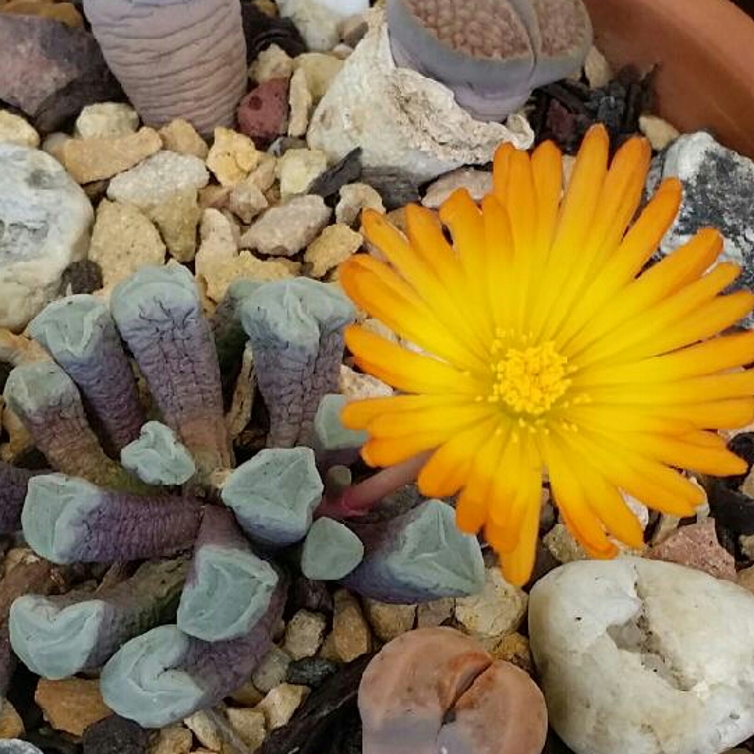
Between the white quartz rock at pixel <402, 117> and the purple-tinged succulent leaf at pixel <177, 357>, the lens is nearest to the purple-tinged succulent leaf.
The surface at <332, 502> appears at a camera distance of 0.193 m.
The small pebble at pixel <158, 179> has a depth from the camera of 0.226 m.
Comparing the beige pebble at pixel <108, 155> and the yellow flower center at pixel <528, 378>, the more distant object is the beige pebble.
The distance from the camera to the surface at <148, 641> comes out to 0.179 m.
